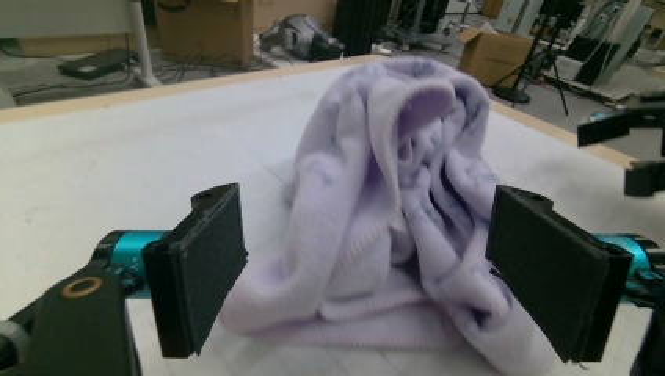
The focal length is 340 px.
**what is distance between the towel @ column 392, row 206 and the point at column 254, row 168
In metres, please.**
0.148 m

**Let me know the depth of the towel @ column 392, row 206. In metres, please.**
0.158 m

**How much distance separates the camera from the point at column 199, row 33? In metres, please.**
2.041 m

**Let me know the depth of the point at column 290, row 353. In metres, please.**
0.159 m

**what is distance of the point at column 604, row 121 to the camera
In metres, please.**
0.289 m

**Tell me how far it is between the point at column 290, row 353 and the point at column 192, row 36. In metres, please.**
2.299 m

